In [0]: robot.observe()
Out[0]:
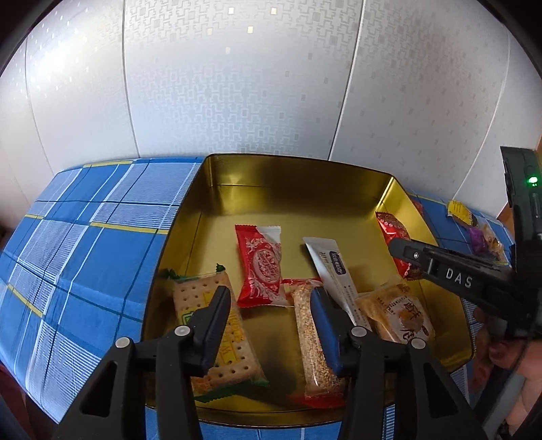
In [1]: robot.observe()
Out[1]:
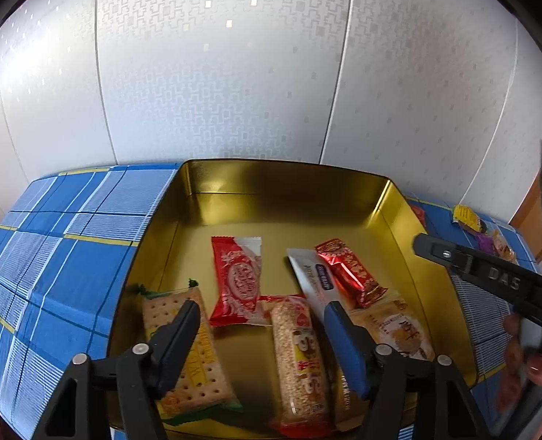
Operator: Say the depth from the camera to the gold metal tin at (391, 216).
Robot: ~10.8 inches.
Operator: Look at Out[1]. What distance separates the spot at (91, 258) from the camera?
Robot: ~7.7 inches.
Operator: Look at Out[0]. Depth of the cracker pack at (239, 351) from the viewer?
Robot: ~5.2 inches.
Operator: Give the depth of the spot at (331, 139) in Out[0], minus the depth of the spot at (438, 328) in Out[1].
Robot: 7.0 inches.
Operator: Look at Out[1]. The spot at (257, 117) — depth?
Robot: ~13.0 inches.
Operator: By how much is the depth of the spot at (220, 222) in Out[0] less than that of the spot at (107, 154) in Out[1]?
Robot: 4.2 inches.
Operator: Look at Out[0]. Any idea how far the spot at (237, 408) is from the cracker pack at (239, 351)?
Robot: ~2.1 inches.
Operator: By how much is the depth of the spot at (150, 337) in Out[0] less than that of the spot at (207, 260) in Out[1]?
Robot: 3.8 inches.
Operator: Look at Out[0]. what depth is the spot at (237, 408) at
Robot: ~4.7 inches.
